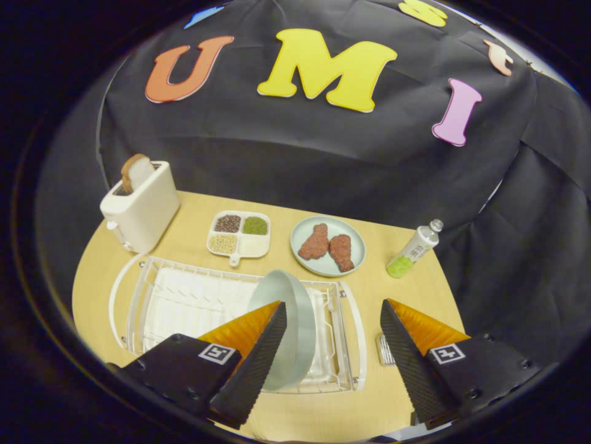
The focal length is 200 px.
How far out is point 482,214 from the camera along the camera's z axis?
2.018 ft

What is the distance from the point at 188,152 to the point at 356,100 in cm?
56.8

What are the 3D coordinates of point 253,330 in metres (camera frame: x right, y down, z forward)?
(-0.029, 0.074, 0.101)

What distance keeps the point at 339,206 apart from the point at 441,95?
1.984 ft

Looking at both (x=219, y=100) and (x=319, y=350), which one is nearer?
(x=319, y=350)

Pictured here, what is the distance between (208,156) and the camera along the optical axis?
0.592 meters

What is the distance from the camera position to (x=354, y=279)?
1.526 feet

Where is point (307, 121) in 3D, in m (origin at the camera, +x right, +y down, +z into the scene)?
(0.020, -0.334, 0.510)

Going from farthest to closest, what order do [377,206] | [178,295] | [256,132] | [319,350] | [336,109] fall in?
[377,206] → [256,132] → [336,109] → [178,295] → [319,350]

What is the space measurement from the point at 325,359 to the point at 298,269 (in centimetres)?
25.0

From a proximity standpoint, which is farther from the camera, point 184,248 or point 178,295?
point 184,248

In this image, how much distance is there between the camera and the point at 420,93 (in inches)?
14.95

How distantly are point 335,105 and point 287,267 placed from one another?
1.713 ft

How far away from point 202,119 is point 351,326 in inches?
29.92

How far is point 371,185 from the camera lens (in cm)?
64.8

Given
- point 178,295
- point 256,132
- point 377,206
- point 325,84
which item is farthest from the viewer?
point 377,206

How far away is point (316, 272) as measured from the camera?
44.6 cm

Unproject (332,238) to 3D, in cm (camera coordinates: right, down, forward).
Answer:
(10.0, 5.1, 53.8)

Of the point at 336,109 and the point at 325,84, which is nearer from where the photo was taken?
the point at 325,84

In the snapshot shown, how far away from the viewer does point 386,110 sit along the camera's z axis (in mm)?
452

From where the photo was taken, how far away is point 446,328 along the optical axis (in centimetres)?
7.2

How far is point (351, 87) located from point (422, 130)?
276 millimetres

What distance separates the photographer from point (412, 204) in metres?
0.685
